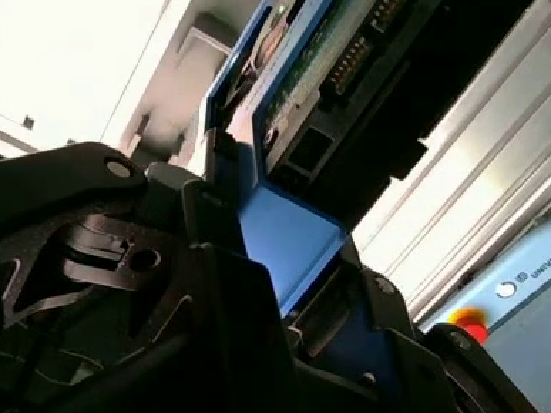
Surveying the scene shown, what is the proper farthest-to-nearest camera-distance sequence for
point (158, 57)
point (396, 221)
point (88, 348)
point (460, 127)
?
point (88, 348)
point (396, 221)
point (460, 127)
point (158, 57)

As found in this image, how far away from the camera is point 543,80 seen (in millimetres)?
474

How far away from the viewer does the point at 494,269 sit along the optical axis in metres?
0.521

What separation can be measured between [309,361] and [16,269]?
0.067 metres

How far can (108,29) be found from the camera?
1.414 ft

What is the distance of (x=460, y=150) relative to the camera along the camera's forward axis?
0.497 metres

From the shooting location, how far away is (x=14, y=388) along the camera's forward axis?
1474 mm

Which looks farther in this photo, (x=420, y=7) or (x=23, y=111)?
(x=23, y=111)

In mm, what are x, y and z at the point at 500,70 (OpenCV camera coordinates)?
(178, -108, 467)

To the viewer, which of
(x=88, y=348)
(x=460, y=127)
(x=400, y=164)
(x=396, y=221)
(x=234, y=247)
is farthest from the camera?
(x=88, y=348)

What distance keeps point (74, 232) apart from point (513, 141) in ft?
1.526

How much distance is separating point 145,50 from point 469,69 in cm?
36.3

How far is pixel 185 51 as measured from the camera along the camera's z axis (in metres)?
0.433

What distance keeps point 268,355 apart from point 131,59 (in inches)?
15.91

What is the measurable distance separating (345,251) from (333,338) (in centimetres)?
2.3

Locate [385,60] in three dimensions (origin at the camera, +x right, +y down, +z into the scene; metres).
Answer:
(0.023, -0.030, 0.122)

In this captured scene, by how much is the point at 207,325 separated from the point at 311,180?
5.6cm

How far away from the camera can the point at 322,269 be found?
136mm

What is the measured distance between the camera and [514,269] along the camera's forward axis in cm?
51.7

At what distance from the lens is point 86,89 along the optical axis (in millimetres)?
452

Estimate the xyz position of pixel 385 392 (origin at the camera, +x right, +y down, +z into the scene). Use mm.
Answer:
(18, 31, 95)

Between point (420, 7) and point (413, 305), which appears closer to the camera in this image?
point (420, 7)

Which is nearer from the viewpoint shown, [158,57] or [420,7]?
[420,7]
